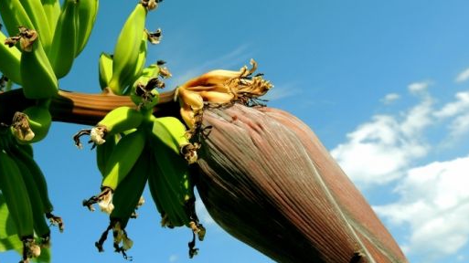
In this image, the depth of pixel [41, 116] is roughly 0.812 metres.
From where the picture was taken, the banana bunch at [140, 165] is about 0.861 metres away.
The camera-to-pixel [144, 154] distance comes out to 0.867 metres.
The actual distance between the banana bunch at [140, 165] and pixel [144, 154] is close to 0.012 metres.
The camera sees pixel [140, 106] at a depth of 0.826 metres.
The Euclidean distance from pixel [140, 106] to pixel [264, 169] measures 0.125 metres.
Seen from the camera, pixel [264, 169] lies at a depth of 0.774 metres.
